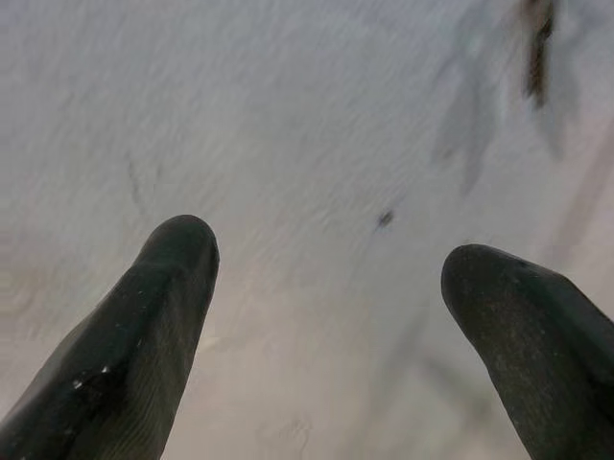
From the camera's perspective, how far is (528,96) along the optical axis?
184 millimetres

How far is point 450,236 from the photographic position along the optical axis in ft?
0.697

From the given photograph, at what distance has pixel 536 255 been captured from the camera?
0.236 m

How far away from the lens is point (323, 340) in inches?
8.86

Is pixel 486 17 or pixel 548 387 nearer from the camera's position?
pixel 548 387

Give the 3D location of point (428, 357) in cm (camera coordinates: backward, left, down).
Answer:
(-25.6, -7.9, 8.6)

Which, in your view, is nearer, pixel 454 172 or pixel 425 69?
pixel 425 69

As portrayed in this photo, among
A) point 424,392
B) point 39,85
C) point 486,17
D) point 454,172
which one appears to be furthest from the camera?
point 424,392

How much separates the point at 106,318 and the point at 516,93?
7.54 inches

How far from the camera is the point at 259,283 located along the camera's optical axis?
0.195m

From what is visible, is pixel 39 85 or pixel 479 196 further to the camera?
pixel 479 196

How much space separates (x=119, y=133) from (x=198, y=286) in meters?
0.089

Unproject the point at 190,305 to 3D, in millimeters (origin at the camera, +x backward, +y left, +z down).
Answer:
(-81, 24, 16)

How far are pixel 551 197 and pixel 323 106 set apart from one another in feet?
0.474

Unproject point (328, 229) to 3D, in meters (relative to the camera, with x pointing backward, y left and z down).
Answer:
(-0.191, -0.011, 0.001)

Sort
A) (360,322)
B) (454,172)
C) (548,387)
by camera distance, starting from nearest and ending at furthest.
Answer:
(548,387)
(454,172)
(360,322)

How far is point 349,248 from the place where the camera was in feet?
0.655

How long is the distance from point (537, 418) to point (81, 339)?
0.078 meters

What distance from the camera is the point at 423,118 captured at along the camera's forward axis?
0.579 ft

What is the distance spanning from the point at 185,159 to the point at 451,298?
0.112m

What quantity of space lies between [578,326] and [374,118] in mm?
125

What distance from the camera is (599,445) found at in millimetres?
59

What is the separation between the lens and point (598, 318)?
6.5cm
